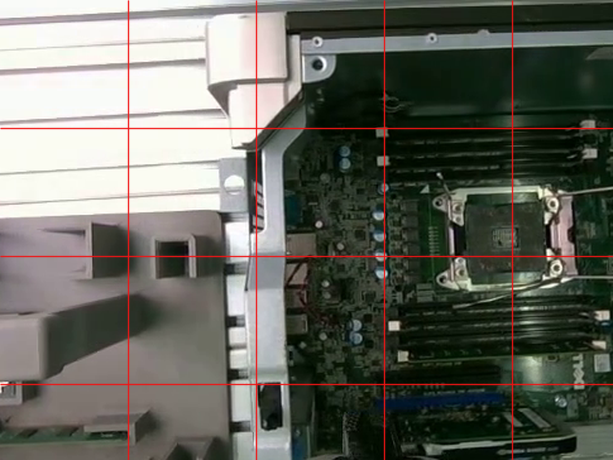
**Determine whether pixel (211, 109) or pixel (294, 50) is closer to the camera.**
Pixel (294, 50)

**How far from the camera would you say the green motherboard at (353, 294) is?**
360 millimeters

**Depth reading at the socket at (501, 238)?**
355 millimeters

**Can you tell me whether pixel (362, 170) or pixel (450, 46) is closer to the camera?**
Pixel (450, 46)

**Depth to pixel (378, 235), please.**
352 millimeters

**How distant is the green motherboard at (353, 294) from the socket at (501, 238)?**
115 millimeters

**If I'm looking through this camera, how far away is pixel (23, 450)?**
378 millimeters

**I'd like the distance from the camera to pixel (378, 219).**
354 millimeters

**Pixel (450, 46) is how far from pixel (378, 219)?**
158 millimeters

